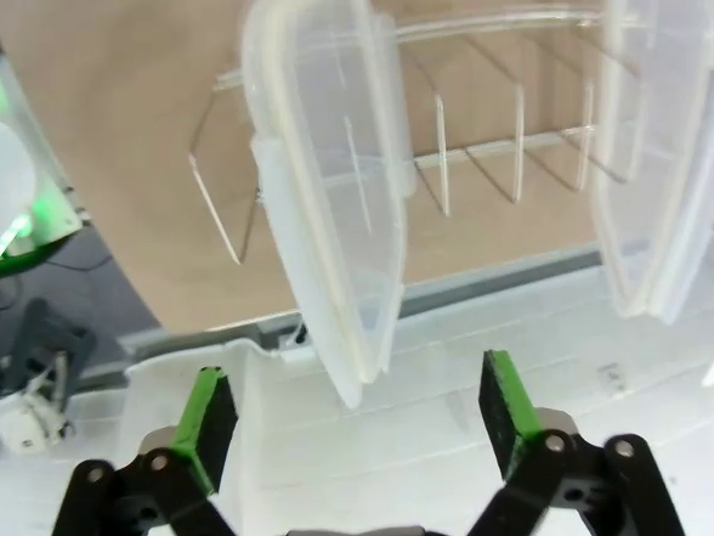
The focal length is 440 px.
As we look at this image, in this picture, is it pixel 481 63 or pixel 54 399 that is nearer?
pixel 481 63

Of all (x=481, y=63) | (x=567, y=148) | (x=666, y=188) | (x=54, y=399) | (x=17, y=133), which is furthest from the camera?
(x=54, y=399)

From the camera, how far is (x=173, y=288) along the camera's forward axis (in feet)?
1.163

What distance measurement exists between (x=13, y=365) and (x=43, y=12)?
167.9 cm

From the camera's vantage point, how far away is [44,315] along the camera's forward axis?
1.471 m

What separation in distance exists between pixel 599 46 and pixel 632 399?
126.6 cm

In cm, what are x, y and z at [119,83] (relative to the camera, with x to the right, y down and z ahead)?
(-15.2, -11.8, 23.8)

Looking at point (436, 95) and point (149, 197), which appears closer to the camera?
point (436, 95)

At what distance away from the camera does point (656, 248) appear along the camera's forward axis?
6.58 inches

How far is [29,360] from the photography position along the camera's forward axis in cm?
142.2

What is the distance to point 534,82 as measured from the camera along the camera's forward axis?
26.9 centimetres

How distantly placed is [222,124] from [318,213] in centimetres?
16.7

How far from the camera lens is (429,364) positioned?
4.811 ft

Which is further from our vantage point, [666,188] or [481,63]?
[481,63]

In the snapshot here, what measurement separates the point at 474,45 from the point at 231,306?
0.283m

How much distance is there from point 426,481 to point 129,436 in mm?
1109

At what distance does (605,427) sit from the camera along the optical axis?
3.678ft

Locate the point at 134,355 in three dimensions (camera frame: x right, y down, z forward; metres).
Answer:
(-0.947, 0.368, 1.697)

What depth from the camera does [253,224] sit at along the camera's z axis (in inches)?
12.73

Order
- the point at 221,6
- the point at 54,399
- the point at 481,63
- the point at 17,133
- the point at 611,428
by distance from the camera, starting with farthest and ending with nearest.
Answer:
the point at 54,399 → the point at 611,428 → the point at 17,133 → the point at 481,63 → the point at 221,6

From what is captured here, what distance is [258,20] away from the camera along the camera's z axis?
0.110 meters

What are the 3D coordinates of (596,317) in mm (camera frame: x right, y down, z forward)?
(849, 175, 1408)

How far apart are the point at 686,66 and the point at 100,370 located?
2152 mm
